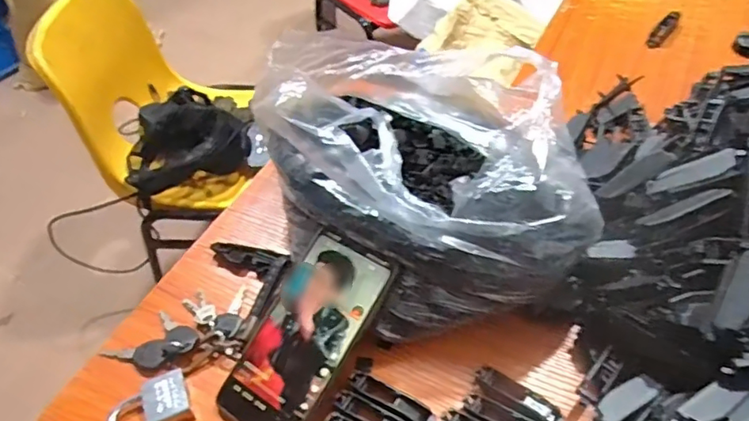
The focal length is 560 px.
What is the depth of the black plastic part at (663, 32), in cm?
73.4
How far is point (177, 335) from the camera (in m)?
0.469
